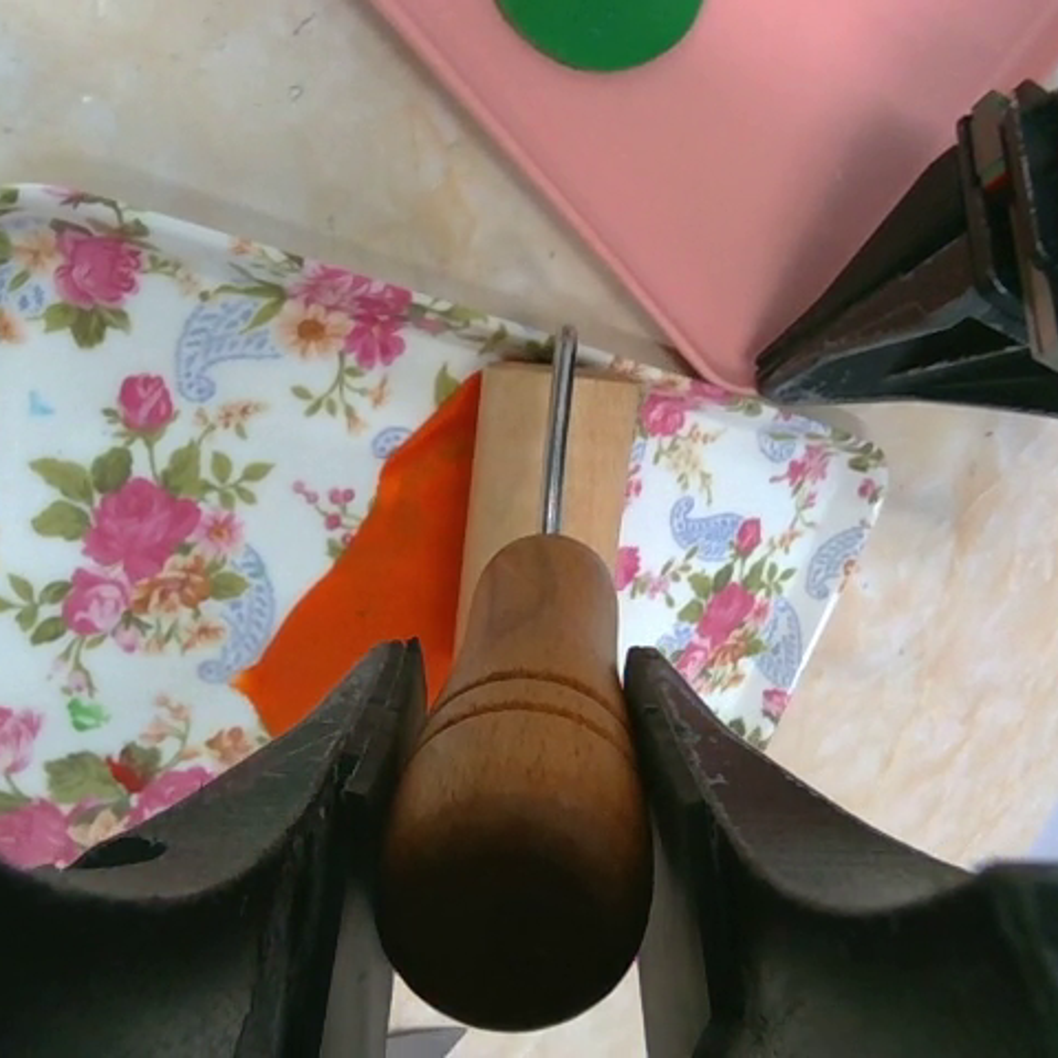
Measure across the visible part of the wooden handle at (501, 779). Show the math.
True span ≈ 2.6 cm
Opposite edges: (406, 769), (643, 796)
Span in the image = √((643 − 406)² + (796 − 769)²) = 239 px
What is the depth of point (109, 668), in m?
0.24
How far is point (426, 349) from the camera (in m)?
0.24
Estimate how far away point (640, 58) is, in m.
0.24
